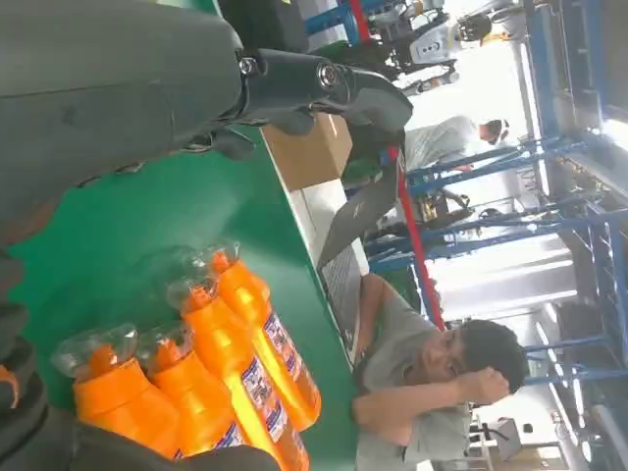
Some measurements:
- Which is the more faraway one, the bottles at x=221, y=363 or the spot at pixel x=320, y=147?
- It would be the spot at pixel x=320, y=147.
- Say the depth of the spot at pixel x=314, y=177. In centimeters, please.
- 85.3 cm.
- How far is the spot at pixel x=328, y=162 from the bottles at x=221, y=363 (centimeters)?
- The distance is about 52.0 cm.
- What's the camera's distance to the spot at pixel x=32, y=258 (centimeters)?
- Depth: 33.3 cm.
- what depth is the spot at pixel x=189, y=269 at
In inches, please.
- Estimated at 19.4 in.
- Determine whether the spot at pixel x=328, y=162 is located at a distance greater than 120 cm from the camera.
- No.
